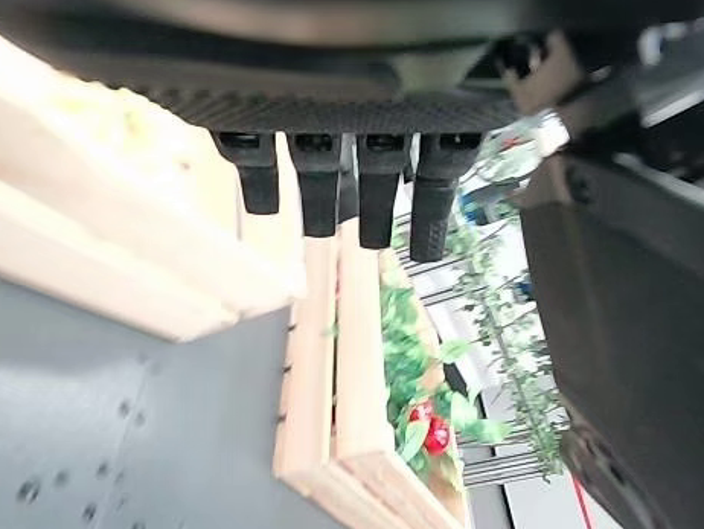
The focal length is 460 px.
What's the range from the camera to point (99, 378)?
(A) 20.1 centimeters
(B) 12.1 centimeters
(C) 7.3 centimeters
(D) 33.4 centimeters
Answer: (D)
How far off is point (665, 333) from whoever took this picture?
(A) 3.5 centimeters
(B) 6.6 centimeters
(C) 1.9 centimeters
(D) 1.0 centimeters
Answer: (B)
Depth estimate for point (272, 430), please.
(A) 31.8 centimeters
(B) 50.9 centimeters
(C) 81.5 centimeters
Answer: (B)
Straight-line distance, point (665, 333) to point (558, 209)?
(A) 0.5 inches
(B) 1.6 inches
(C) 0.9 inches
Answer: (C)
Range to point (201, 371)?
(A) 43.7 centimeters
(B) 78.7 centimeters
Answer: (A)
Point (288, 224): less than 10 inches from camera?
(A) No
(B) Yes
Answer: (A)
